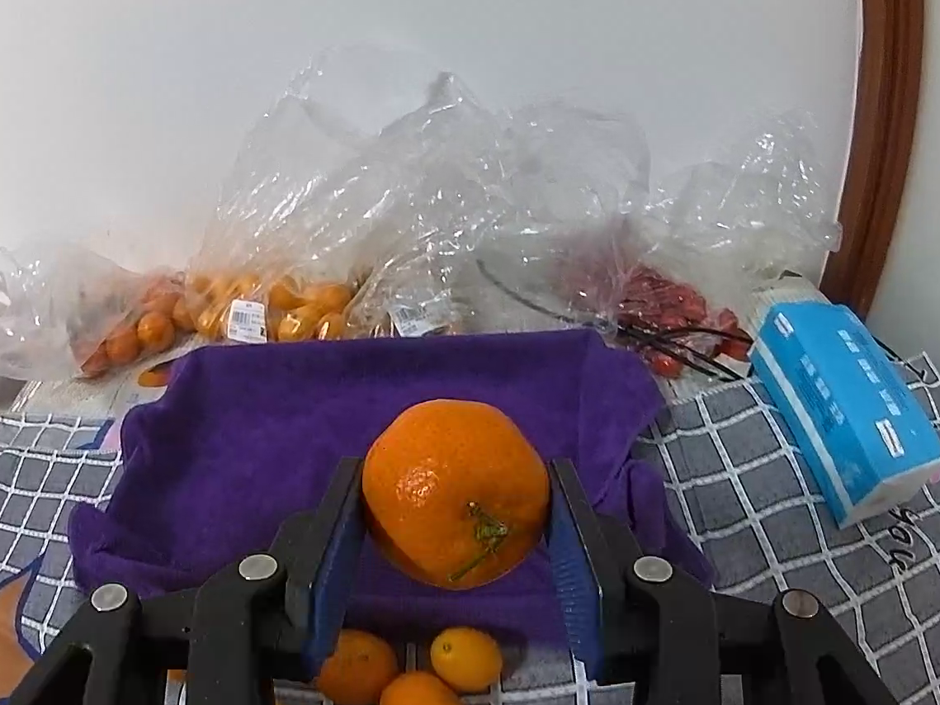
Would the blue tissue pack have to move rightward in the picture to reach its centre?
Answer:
No
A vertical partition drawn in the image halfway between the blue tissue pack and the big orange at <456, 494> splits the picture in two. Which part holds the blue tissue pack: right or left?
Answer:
Right
